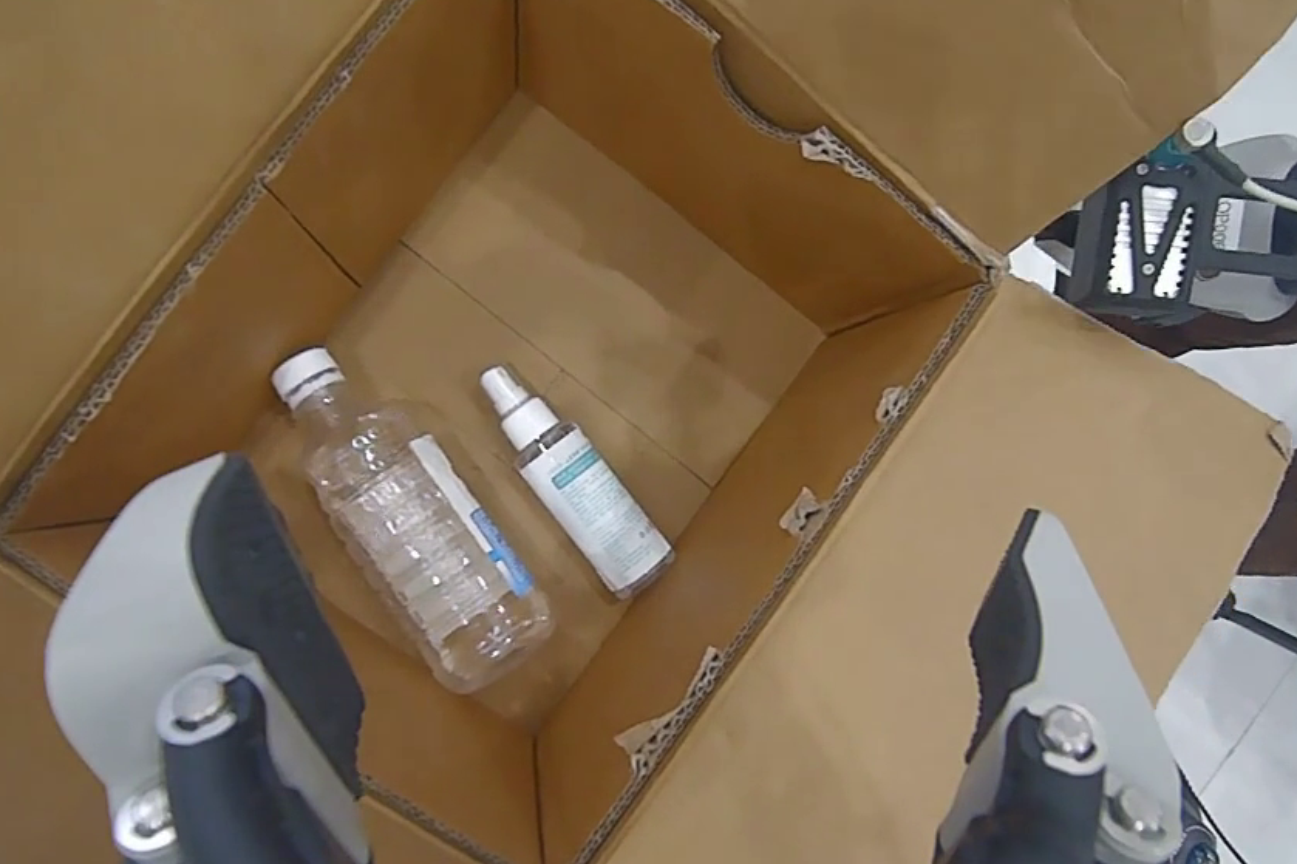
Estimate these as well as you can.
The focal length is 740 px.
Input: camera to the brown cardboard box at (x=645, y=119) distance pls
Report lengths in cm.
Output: 35.3 centimeters
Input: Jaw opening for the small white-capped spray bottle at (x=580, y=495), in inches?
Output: 1.6 inches
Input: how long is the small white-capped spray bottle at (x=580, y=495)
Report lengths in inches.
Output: 5.5 inches
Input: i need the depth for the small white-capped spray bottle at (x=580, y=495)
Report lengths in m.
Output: 0.386 meters
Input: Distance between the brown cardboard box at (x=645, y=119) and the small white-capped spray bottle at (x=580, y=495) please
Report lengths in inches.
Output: 7.4 inches
